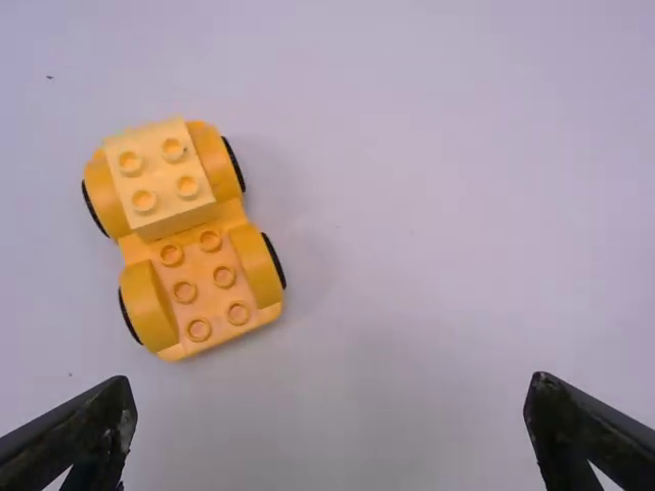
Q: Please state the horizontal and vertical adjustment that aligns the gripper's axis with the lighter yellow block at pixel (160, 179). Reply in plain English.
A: That's 6.3 cm left and 3.2 cm up.
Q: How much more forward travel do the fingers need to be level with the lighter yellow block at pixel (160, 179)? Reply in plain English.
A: 7.4 cm in the pointing direction.
